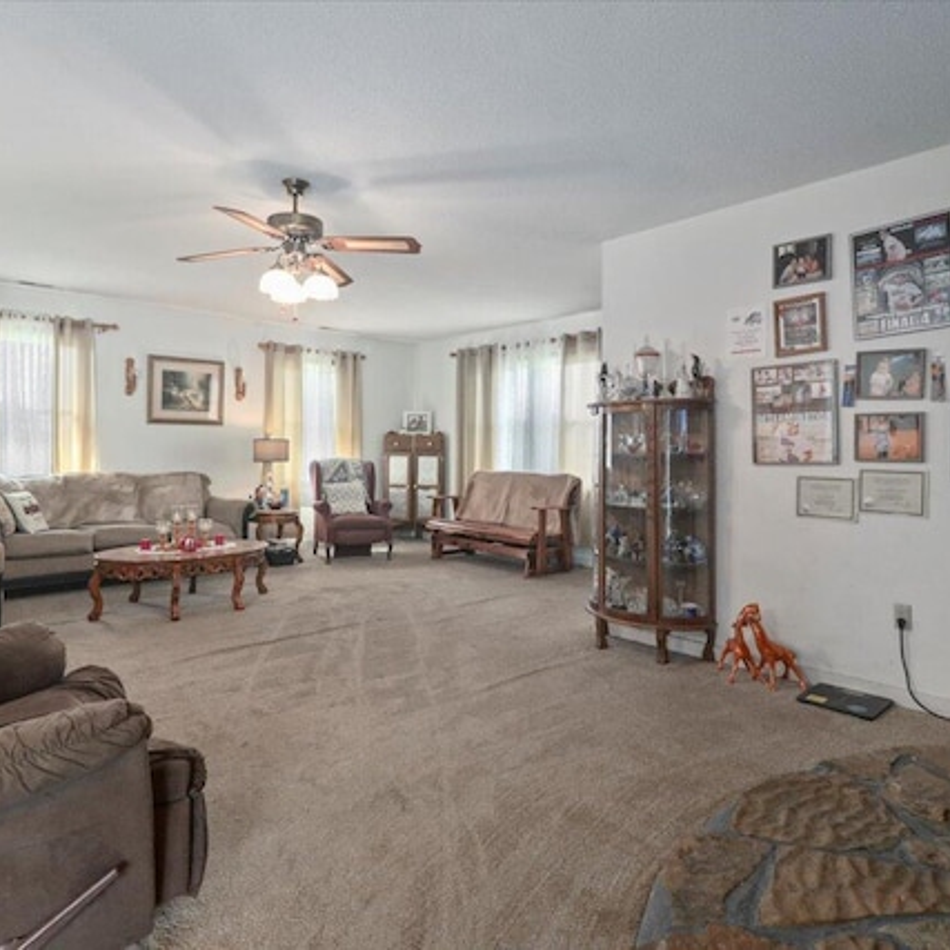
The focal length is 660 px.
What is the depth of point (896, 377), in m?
3.055
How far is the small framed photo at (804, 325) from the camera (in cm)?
335.4
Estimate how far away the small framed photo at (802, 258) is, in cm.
335.7
